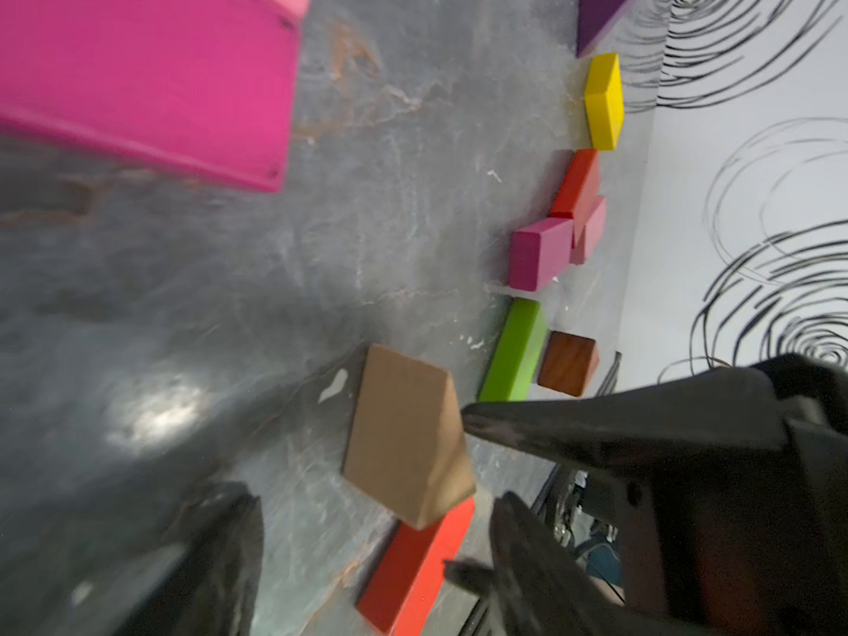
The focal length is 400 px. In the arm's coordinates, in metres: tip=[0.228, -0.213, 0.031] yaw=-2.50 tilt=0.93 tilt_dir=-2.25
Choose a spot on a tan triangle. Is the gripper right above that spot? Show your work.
Tan triangle: at (401, 448)
Spot straight below the gripper: (305, 466)
Error right in the image ~ 0.019 m
Error up in the image ~ 0.002 m
Image right, in the arm's axes = (cos(yaw), sin(yaw)) = (cos(-2.50), sin(-2.50)) = (-0.801, -0.598)
Image up, in the arm's axes = (-sin(yaw), cos(yaw)) = (0.598, -0.801)
Move = error right * image right + error up * image up = 0.019 * (-0.801, -0.598) + 0.002 * (0.598, -0.801) = (-0.014, -0.013) m
New position = tip + move = (0.228, -0.213) + (-0.014, -0.013) = (0.214, -0.226) m
Distance to move = sqrt((-0.014)**2 + (-0.013)**2) = 0.019 m
Lined up (within 0.02 m)? 0.019 < 0.02, so yes
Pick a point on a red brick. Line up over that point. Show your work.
Red brick: at (416, 565)
Spot straight below the gripper: (305, 466)
Error right in the image ~ 0.038 m
Error up in the image ~ -0.058 m
Image right, in the arm's axes = (cos(yaw), sin(yaw)) = (cos(-2.50), sin(-2.50)) = (-0.801, -0.598)
Image up, in the arm's axes = (-sin(yaw), cos(yaw)) = (0.598, -0.801)
Move = error right * image right + error up * image up = 0.038 * (-0.801, -0.598) + (-0.058) * (0.598, -0.801) = (-0.065, 0.024) m
New position = tip + move = (0.228, -0.213) + (-0.065, 0.024) = (0.163, -0.189) m
Distance to move = sqrt((-0.065)**2 + 0.024**2) = 0.069 m
Lined up already (within 0.02 m)? 0.069 >= 0.02, so no
